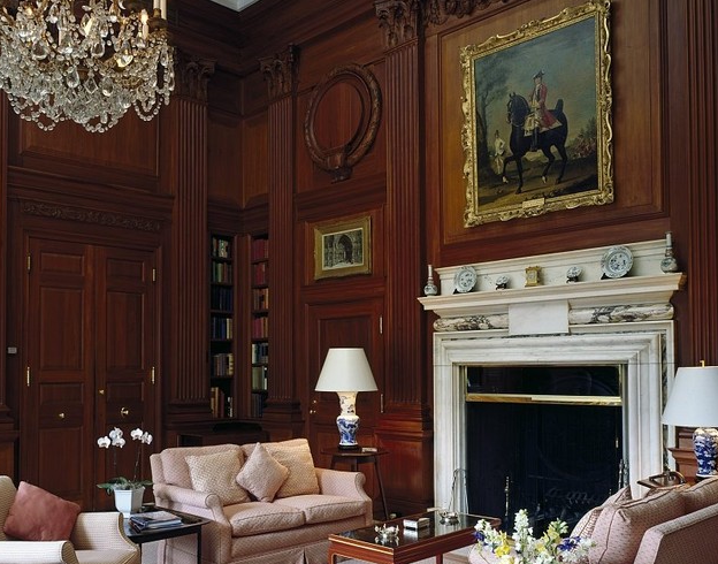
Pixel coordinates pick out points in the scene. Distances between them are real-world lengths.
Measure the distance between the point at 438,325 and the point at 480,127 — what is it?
1603 mm

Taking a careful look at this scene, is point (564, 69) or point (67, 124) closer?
point (564, 69)

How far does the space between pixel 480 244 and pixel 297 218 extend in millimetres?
2236

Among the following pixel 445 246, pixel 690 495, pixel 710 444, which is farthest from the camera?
pixel 445 246

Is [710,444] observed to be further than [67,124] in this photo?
No

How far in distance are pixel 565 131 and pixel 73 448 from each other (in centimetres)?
490

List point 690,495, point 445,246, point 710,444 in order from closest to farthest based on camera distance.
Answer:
point 690,495, point 710,444, point 445,246

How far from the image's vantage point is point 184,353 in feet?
25.7

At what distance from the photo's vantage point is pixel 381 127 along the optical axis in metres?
7.13

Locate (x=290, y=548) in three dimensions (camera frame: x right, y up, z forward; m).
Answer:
(-0.44, -1.72, 5.12)

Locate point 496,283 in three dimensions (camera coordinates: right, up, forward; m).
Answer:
(1.04, -0.01, 6.06)

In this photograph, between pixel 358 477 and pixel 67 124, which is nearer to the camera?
pixel 358 477

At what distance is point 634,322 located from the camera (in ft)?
17.5

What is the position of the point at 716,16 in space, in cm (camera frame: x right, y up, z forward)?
(222, 164, 501)

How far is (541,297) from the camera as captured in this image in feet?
18.8

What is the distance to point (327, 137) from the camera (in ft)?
24.9

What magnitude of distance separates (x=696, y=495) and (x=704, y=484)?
0.23m

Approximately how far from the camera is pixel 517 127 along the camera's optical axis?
239 inches

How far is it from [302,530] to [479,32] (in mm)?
4034

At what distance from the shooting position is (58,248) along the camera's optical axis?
23.5 feet

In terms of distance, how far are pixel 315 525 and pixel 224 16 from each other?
5.36 meters

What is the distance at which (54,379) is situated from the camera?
697 cm

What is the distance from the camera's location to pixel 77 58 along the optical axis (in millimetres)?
4529
